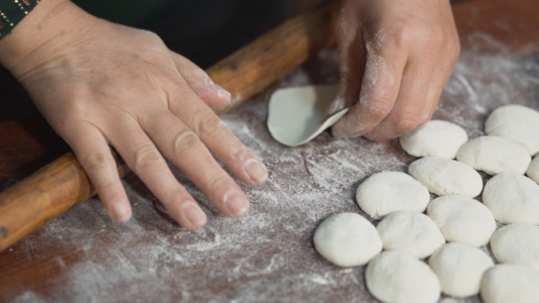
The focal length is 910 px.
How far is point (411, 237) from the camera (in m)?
0.489
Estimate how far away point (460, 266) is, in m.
0.472
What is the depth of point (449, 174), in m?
0.526
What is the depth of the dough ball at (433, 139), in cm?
55.7
